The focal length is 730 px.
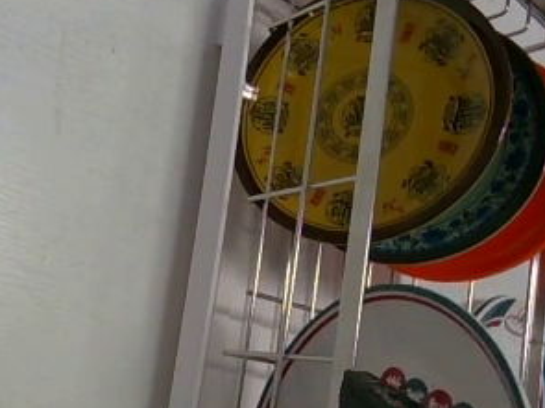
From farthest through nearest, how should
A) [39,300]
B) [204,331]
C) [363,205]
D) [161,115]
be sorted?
[161,115] > [204,331] > [39,300] > [363,205]

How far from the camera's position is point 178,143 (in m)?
0.46

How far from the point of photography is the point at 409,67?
42.7cm

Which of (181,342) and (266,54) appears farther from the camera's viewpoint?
(266,54)

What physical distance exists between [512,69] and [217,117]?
161mm

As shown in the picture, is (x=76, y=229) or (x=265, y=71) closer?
(x=76, y=229)

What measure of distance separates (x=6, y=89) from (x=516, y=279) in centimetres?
54.0

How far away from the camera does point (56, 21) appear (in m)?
0.40

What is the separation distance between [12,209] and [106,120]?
0.266ft

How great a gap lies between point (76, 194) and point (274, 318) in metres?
0.16

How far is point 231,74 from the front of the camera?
447mm

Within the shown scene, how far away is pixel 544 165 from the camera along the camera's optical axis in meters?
0.42

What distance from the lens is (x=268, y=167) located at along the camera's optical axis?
433mm

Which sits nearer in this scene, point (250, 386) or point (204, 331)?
point (204, 331)

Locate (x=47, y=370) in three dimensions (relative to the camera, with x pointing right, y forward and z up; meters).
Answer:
(-0.121, 0.372, -0.089)

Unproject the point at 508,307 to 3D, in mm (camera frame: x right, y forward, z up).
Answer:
(210, 683, -95)

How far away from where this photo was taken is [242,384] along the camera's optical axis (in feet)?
1.38

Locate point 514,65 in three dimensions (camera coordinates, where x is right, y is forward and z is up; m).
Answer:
(0.130, 0.434, 0.074)

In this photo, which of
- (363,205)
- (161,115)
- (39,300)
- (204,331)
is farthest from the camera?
(161,115)

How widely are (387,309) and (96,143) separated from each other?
18.6 centimetres

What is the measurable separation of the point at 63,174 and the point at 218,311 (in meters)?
0.13

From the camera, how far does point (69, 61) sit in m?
0.41

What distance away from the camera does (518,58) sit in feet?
1.43
